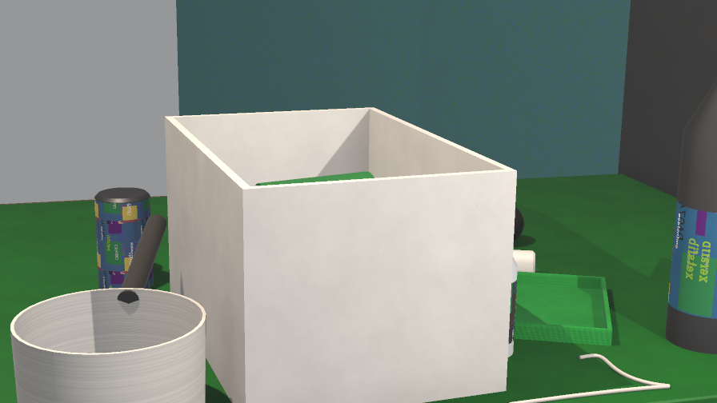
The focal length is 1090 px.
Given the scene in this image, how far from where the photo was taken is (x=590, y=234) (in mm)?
1609

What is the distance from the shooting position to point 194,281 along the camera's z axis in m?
1.16

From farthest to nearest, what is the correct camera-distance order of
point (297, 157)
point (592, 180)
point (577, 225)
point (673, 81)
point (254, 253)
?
point (592, 180)
point (673, 81)
point (577, 225)
point (297, 157)
point (254, 253)

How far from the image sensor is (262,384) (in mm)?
968

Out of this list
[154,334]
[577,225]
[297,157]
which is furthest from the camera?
[577,225]

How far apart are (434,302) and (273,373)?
16.4 centimetres

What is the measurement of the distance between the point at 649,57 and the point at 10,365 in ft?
4.10

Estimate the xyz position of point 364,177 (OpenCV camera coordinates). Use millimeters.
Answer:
(6, -24, 1087)

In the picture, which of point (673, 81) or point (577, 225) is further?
point (673, 81)

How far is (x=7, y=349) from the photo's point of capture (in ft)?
3.75

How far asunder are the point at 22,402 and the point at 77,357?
0.09 metres

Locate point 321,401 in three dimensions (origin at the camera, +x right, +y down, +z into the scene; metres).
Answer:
(-0.034, 0.183, 0.992)

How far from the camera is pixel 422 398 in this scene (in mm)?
1028

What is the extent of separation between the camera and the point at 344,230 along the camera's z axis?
960 mm

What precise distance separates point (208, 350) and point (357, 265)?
229 millimetres

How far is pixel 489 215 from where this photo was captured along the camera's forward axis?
1.01m

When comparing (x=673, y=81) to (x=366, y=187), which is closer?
(x=366, y=187)

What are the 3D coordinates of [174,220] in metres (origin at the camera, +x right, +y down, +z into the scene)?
(-0.213, 0.022, 1.255)

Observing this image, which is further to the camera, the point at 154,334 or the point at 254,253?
the point at 154,334

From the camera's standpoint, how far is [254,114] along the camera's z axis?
129.3 cm

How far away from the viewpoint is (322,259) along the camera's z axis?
3.146 feet

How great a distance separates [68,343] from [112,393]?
159 millimetres

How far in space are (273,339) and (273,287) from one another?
0.05m
